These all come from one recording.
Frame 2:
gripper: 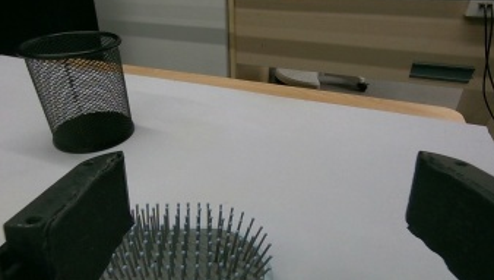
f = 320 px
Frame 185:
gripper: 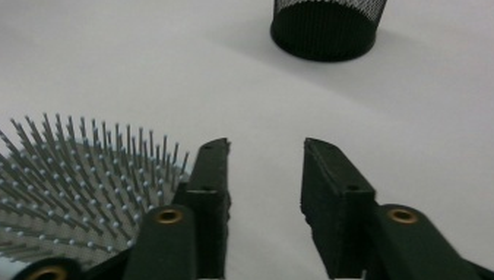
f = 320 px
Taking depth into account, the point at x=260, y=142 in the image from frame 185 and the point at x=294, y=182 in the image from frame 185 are 32 mm apart.
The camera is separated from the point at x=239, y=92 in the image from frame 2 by 442 mm.
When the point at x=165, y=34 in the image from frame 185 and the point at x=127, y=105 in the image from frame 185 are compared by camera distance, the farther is the point at x=165, y=34 in the image from frame 185.
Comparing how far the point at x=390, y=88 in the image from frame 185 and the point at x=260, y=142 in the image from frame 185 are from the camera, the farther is the point at x=390, y=88 in the image from frame 185.
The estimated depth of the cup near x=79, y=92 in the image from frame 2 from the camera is 278 mm.
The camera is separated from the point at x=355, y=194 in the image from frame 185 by 74 mm.
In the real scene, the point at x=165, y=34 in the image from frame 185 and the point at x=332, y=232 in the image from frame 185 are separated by 234 mm, point to point.
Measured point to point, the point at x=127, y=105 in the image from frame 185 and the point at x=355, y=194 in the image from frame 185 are 174 mm apart.
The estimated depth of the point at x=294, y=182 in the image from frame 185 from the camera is 168 mm.
